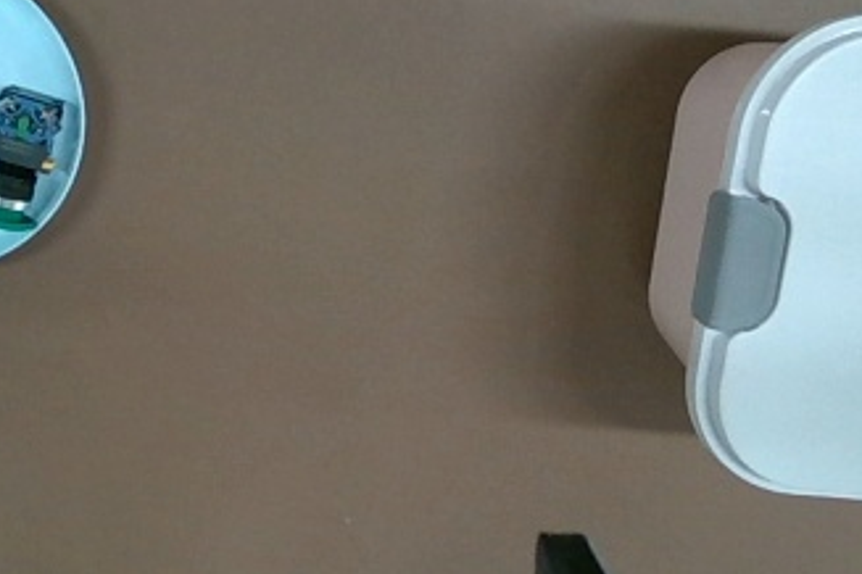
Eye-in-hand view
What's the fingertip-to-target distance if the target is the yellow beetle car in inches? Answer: yellow beetle car not visible
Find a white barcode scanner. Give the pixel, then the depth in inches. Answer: not in view
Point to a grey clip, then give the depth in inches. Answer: x=742, y=264, 18.8 inches
